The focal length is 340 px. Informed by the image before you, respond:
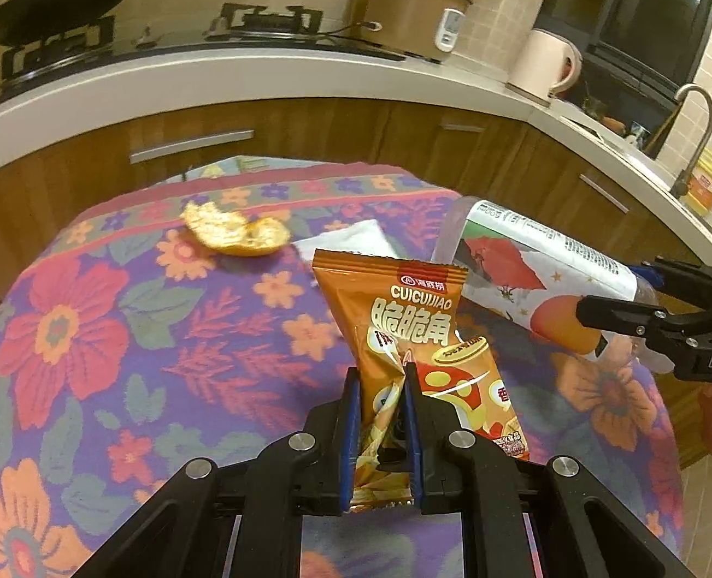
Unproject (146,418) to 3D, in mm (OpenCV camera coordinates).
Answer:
(-110, 66, 141)

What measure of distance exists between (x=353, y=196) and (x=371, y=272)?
198mm

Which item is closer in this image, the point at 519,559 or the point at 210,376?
the point at 519,559

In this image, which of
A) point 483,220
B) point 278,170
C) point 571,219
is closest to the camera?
point 483,220

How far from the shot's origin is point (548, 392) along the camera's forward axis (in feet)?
0.645

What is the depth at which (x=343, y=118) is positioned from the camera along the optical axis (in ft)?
1.383

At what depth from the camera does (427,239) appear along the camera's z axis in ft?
0.945

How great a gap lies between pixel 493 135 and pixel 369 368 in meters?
0.745

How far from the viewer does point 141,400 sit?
14.6 cm

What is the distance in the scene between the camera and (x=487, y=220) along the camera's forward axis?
0.176 metres

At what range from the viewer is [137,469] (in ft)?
0.398

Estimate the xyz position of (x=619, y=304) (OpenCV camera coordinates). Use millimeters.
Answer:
(137, 8, 136)

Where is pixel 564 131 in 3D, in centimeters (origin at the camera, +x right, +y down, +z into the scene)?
(48.1, -37.5, 61.4)

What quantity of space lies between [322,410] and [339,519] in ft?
0.260

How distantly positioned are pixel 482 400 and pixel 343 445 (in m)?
0.072

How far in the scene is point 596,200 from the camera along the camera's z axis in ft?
2.031

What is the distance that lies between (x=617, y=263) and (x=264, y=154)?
38.7cm

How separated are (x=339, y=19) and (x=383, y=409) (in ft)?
3.568

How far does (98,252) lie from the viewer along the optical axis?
205mm

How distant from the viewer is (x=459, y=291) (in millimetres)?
141

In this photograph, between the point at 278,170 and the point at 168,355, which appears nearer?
the point at 168,355

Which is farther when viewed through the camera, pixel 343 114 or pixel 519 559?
pixel 343 114

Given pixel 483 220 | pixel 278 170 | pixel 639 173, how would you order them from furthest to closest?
1. pixel 639 173
2. pixel 278 170
3. pixel 483 220
